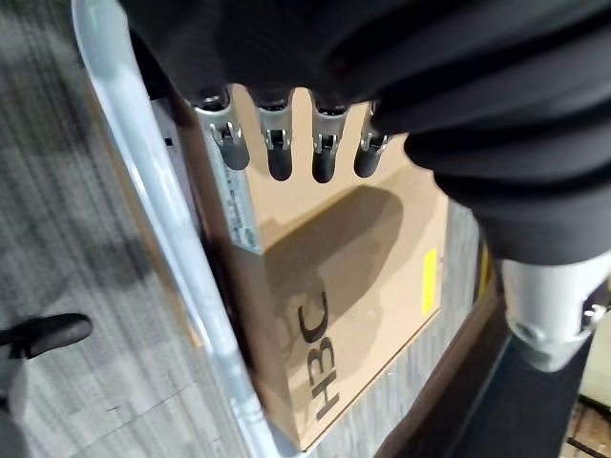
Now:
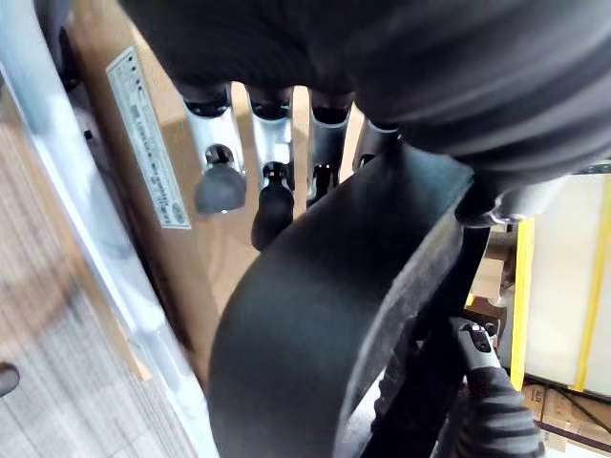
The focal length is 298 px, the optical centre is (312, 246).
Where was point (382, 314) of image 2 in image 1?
moved
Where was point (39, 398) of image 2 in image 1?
[107, 346]
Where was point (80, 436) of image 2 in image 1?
[138, 381]
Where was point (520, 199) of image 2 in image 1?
moved
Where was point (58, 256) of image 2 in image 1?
[128, 225]
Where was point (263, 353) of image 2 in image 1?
moved
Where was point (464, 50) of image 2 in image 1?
on the gripper
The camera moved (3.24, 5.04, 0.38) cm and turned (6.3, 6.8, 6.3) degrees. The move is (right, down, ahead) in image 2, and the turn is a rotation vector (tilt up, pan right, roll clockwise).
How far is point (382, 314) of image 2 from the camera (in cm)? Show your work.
In image 1: it moved, so can't triangulate
Estimated depth ~ 7.8 cm
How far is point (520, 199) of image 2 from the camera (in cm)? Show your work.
In image 1: it moved, so can't triangulate
Estimated depth ~ 8.1 cm
